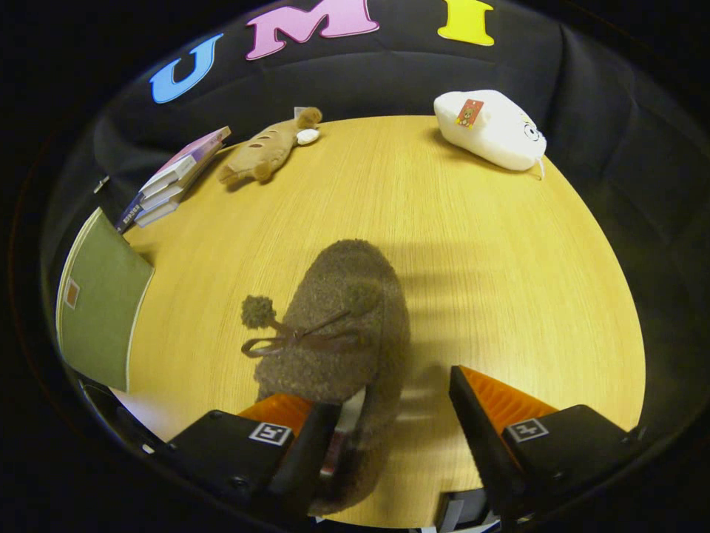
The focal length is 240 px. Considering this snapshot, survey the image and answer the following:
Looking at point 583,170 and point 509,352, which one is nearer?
point 509,352

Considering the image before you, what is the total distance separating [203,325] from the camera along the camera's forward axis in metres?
0.24

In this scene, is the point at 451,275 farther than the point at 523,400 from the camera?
Yes

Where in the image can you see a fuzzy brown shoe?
(345, 318)

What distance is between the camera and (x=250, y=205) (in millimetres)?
350

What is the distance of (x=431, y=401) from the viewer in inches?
5.96

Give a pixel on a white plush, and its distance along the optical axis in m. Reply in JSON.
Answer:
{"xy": [489, 129], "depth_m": 0.239}

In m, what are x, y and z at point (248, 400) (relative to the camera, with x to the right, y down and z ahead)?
(-0.111, 0.142, 0.183)

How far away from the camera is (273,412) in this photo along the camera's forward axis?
9.0 cm

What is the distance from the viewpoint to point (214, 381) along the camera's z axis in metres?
0.20

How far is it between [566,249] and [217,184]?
61.8cm

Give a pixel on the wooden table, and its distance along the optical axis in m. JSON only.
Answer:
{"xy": [512, 281], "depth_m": 0.188}

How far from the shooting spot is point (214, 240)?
0.32 m

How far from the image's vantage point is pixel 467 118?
237 mm

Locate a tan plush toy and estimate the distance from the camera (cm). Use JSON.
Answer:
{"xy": [268, 152], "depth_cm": 35.9}

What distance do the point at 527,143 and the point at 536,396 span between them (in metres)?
0.36

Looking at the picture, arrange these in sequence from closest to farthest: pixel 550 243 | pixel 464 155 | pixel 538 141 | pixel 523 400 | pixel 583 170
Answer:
pixel 523 400
pixel 550 243
pixel 538 141
pixel 464 155
pixel 583 170

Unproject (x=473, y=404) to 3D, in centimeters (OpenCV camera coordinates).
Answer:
(5.1, 7.3, 8.4)

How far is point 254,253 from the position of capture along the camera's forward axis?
28.4cm

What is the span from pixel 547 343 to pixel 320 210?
0.30 metres

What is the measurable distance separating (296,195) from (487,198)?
26.0 centimetres
